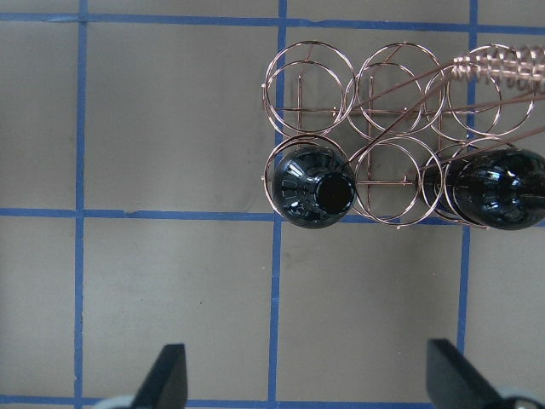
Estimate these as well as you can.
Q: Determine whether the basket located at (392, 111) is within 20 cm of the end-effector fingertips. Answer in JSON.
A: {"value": false}
